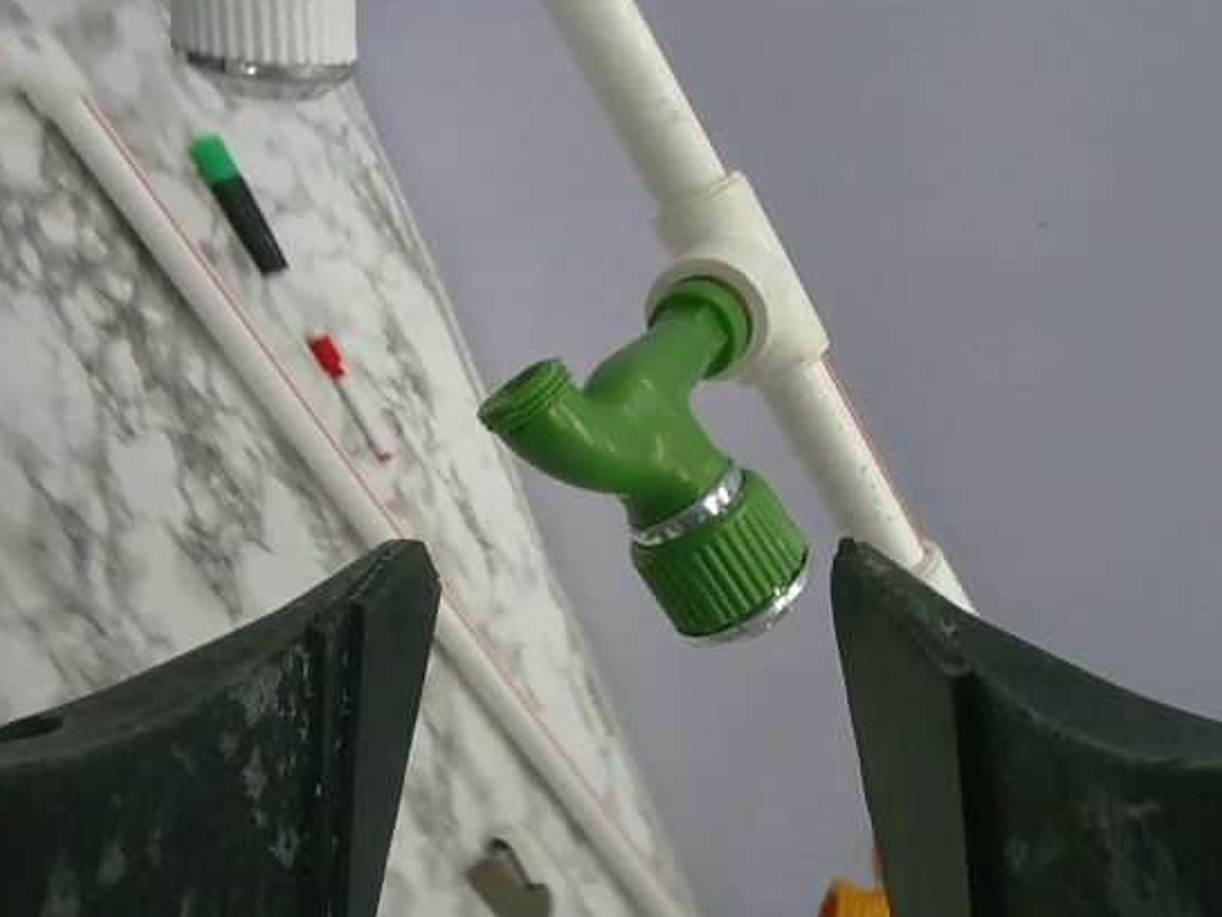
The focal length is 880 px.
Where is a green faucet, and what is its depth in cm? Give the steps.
Pixel: (717, 547)
Edges: (610, 361), (806, 568)
Apparent size = √((806 − 610)² + (568 − 361)²) = 285 px
Actual size ≈ 6.6 cm
Depth = focal length × actual size ÷ apparent size = 880 × 6.6 ÷ 285 = 20.4 cm
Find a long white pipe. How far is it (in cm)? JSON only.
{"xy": [50, 79], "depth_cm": 51.2}
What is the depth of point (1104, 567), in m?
0.632
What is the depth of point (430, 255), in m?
0.849
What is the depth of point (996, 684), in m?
0.082
